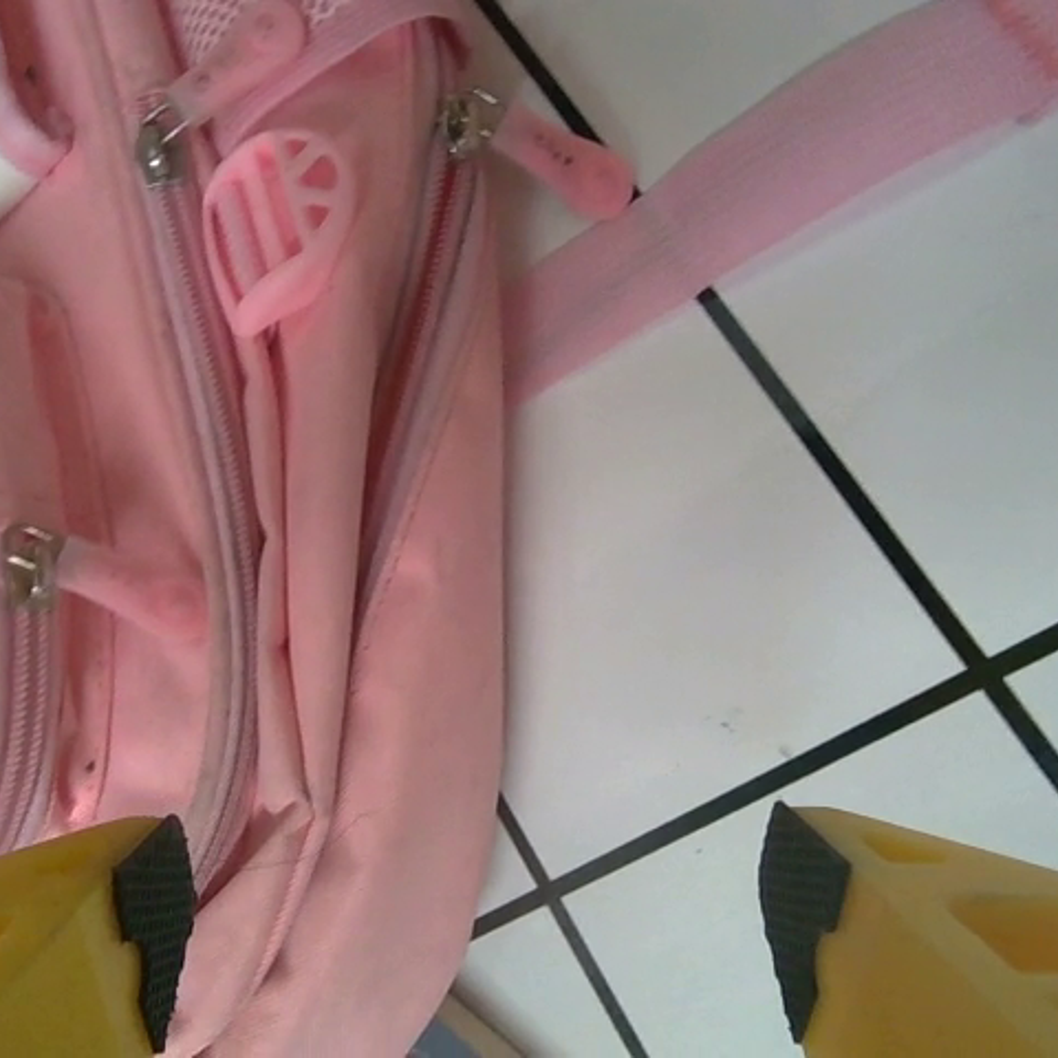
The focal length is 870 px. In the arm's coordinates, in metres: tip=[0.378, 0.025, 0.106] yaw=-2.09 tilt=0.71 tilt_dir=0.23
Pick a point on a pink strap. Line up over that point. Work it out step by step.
Pink strap: at (787, 188)
Going straight down, the gripper lands at: (713, 720)
Error right in the picture ≈ 0.020 m
Error up in the picture ≈ 0.102 m
Picture right, in the arm's axes = (cos(yaw), sin(yaw)) = (cos(-2.09), sin(-2.09)) = (-0.496, -0.868)
Picture up, in the arm's axes = (-sin(yaw), cos(yaw)) = (0.868, -0.496)
Move = error right × picture right + error up × picture up = 0.020 × (-0.496, -0.868) + 0.102 × (0.868, -0.496) = (0.079, -0.068) m
Target = tip + move = (0.378, 0.025) + (0.079, -0.068) = (0.457, -0.043) m
Length of the move = √(0.079² + (-0.068)²) = 0.104 m
Lined up before moving (within 0.02 m)? 0.104 ≥ 0.02, so no
